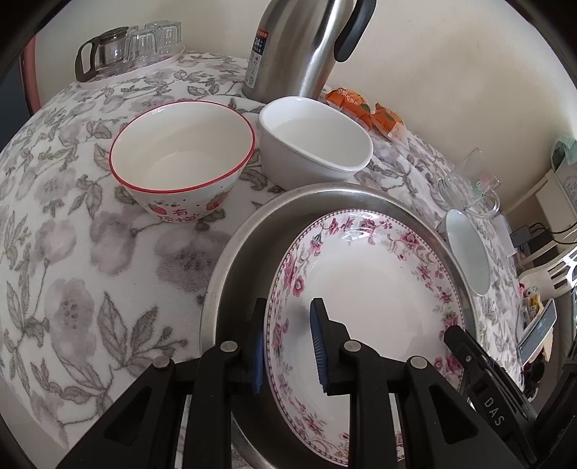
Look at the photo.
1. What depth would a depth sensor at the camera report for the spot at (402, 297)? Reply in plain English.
Roughly 16.8 centimetres.
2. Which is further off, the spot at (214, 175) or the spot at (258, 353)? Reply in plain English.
The spot at (214, 175) is farther.
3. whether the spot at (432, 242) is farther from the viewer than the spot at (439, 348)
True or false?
true
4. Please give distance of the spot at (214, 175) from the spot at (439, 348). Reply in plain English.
Somewhere around 26.4 centimetres.
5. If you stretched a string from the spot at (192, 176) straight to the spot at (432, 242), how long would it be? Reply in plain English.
Roughly 23.8 centimetres in a straight line.
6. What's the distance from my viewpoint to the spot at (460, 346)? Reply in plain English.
Roughly 12.2 centimetres.
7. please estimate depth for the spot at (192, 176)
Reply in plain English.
It's roughly 19.1 centimetres from the lens.
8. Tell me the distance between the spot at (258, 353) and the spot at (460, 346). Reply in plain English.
Looks like 15.8 centimetres.
